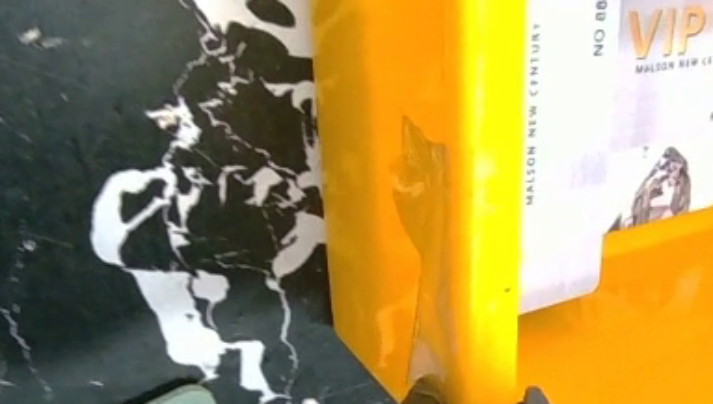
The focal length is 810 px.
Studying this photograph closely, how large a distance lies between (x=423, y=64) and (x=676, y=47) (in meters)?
0.108

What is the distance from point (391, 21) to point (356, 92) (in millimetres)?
20

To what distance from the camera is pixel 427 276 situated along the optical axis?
0.421 ft

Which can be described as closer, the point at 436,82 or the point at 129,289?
the point at 436,82

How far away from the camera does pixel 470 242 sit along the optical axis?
0.111 metres

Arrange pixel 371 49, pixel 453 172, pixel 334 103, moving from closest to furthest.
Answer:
pixel 453 172
pixel 371 49
pixel 334 103

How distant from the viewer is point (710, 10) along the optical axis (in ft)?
0.673

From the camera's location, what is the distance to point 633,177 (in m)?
0.215

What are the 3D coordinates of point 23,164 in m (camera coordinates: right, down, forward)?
(-0.059, -0.006, 0.160)

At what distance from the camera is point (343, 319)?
18.4cm

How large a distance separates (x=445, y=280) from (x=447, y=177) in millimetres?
16

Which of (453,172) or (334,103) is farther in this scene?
(334,103)

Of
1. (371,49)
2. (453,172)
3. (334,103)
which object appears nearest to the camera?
(453,172)

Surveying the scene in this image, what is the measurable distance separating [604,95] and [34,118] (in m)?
0.110

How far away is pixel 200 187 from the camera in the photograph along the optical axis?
0.174 m

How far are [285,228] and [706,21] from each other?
0.398ft

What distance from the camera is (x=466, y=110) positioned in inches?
4.14

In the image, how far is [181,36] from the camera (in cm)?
16.4

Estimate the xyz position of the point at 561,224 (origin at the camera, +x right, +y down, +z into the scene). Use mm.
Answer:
(45, 5, 173)

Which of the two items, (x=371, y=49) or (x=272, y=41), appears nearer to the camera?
(x=371, y=49)

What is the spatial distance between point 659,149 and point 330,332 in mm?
102

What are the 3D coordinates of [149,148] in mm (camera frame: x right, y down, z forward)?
(-39, -10, 168)

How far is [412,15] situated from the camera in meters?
0.129
